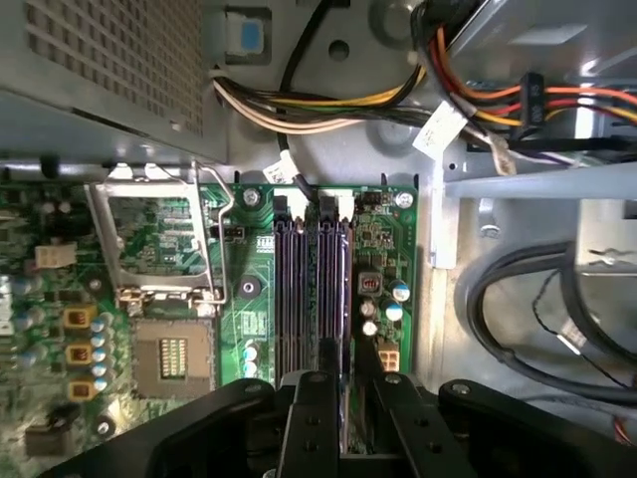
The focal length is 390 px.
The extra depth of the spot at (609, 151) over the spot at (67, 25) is 10.5 cm.
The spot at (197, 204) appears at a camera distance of 16.1 cm.
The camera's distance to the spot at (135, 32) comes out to 9.6 cm.
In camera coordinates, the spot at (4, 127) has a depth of 8.8 cm.
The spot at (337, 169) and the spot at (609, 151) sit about 12.3 cm from each other.
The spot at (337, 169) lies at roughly 19.4 cm from the camera.
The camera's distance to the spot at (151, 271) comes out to 18.9 cm.
